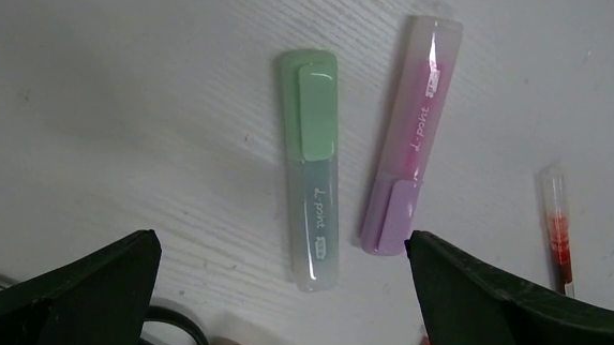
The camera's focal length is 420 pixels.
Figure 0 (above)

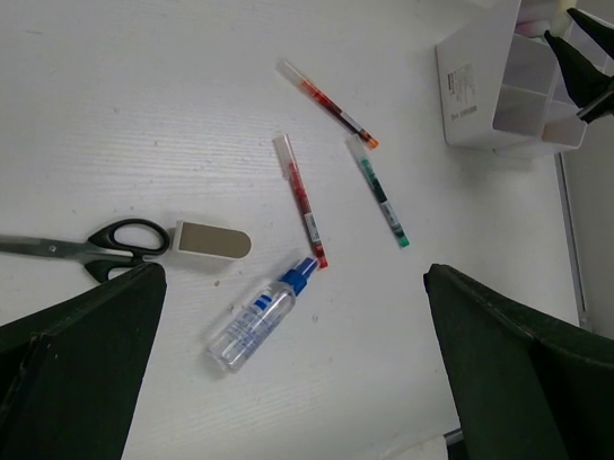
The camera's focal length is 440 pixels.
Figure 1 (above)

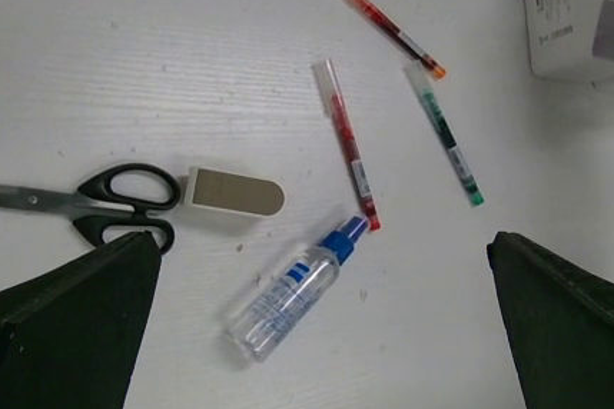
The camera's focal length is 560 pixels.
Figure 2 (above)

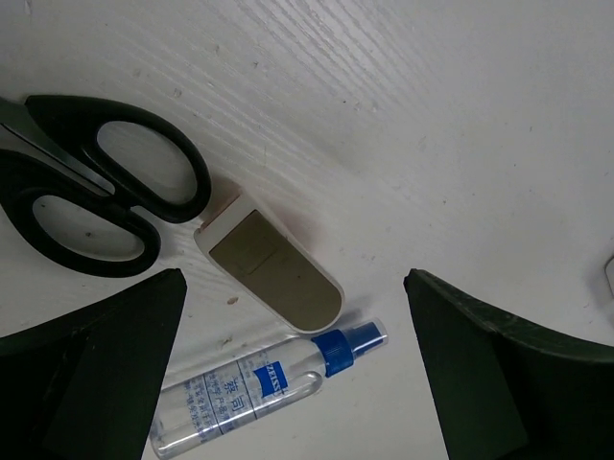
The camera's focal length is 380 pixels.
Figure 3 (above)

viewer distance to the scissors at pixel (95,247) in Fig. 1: 35.0 cm
